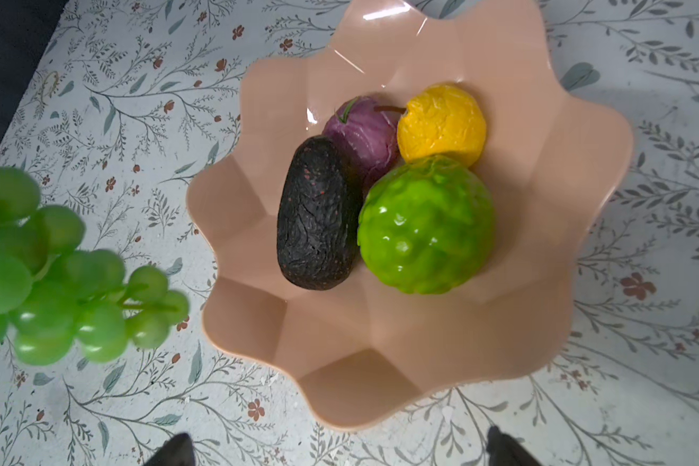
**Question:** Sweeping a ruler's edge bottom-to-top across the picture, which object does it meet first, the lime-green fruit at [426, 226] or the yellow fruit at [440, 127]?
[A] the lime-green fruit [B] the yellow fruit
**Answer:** [A] the lime-green fruit

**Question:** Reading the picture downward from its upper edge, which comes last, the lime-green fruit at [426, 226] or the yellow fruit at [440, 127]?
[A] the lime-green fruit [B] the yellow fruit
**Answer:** [A] the lime-green fruit

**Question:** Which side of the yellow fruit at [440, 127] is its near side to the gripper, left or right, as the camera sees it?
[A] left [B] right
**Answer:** [A] left

